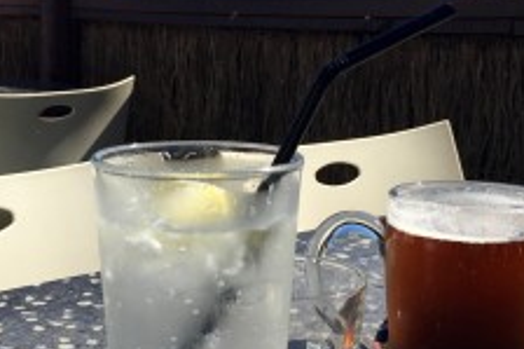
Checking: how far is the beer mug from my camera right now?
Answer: 66.6 cm
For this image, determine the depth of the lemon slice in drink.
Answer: 54.6 cm
